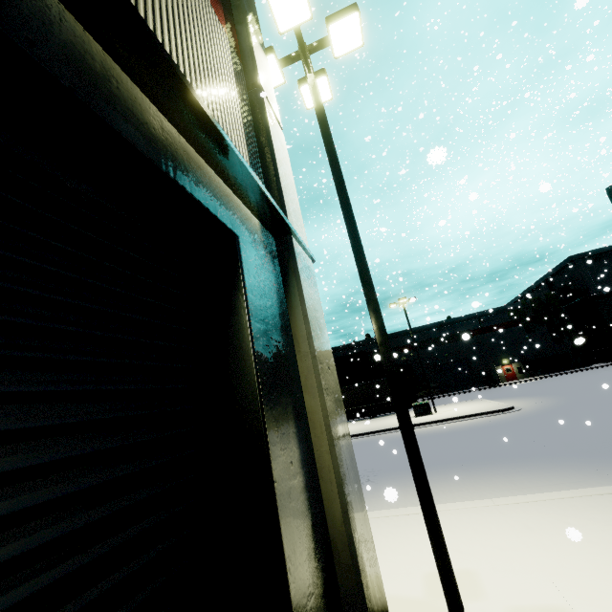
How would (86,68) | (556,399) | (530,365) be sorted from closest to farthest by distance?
(86,68), (556,399), (530,365)

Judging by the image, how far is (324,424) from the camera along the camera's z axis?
311cm

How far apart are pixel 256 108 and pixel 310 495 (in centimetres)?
486

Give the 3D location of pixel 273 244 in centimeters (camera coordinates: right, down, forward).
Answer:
(-39, -75, 370)

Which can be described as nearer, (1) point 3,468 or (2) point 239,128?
(1) point 3,468

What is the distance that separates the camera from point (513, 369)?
44.6 m

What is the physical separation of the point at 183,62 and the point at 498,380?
52.7m

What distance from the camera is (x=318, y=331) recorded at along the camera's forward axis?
379 centimetres

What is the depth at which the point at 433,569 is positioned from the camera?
485 cm

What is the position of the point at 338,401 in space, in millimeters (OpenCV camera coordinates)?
(393, 1167, 3754)

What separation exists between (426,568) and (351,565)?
324 cm

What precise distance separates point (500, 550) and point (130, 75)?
296 inches

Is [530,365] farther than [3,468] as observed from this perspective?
Yes

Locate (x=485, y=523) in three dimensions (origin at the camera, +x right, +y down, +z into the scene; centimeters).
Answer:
(348, 422, 594)

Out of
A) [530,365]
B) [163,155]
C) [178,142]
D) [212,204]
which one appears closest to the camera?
[163,155]

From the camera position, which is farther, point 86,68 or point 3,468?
point 86,68

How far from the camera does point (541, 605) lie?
373cm

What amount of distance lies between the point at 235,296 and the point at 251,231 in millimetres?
839

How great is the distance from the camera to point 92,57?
1.54 metres

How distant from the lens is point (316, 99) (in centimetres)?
595

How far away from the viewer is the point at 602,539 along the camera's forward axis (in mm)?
4734

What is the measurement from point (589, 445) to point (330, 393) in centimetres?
1195

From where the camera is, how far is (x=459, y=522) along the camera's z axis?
20.3ft
